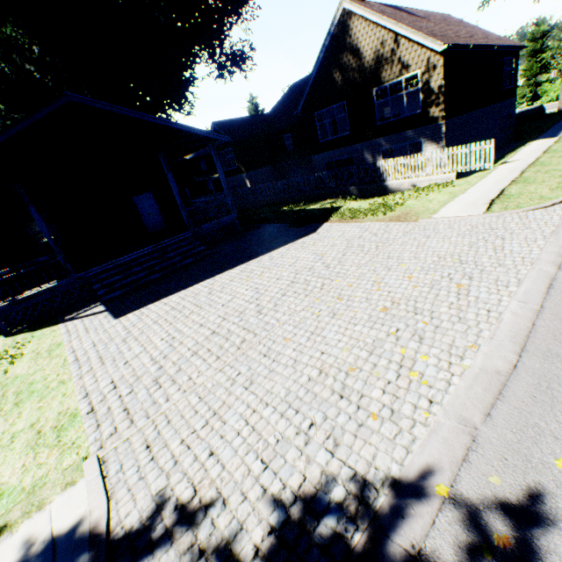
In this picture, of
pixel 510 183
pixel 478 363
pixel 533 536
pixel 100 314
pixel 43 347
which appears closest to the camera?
pixel 533 536

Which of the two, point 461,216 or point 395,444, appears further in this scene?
point 461,216

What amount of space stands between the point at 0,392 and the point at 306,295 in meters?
7.23

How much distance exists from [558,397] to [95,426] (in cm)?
620

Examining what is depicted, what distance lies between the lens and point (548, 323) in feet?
12.9

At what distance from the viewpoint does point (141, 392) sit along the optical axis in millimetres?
4969

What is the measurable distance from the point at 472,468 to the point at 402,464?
2.00 feet

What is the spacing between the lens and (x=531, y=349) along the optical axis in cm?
363

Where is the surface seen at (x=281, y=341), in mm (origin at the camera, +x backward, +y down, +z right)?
(-5223, 1118, 8)

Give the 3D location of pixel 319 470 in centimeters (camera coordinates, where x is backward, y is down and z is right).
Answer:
(-294, 198, 40)

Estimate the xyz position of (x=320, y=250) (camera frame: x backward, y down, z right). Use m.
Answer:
(-9.24, -1.00, 1.29)

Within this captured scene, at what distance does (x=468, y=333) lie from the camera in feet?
13.6

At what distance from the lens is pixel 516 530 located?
2172mm

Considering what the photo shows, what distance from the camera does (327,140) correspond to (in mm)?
21656

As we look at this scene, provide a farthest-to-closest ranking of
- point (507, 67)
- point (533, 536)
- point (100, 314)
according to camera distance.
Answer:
point (507, 67) > point (100, 314) > point (533, 536)

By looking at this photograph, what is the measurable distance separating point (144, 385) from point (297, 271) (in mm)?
4731

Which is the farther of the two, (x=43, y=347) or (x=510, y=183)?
(x=510, y=183)

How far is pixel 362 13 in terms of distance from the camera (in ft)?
52.4

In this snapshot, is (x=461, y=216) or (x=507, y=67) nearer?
(x=461, y=216)

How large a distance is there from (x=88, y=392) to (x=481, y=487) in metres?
6.21

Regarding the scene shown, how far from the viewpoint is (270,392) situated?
161 inches

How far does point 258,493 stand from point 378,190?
1799 centimetres

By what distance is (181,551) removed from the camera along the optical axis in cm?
260
